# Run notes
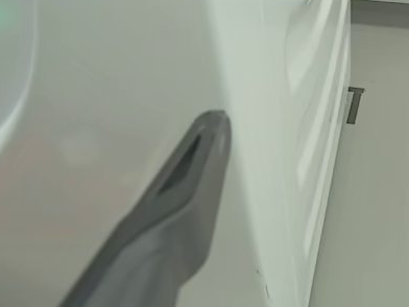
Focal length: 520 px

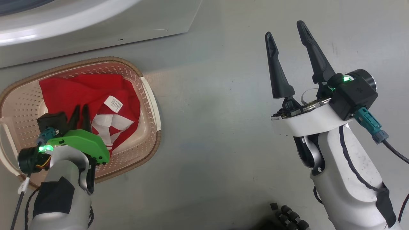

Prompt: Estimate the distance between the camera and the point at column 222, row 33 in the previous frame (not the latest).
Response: 194 millimeters

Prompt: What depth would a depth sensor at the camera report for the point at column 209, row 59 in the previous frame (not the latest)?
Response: 201 millimeters

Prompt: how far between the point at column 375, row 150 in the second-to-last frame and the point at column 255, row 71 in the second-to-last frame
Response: 424 millimeters

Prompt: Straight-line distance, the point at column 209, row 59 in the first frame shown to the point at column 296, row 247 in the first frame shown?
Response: 226 millimeters

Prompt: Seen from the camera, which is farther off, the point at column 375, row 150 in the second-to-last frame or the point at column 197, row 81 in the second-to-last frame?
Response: The point at column 375, row 150 in the second-to-last frame

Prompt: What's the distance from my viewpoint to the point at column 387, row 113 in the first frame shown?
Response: 657 millimeters

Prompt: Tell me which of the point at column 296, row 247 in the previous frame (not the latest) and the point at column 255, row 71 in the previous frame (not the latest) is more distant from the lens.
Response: The point at column 296, row 247 in the previous frame (not the latest)

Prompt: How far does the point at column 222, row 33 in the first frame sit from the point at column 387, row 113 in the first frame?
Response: 519 millimeters

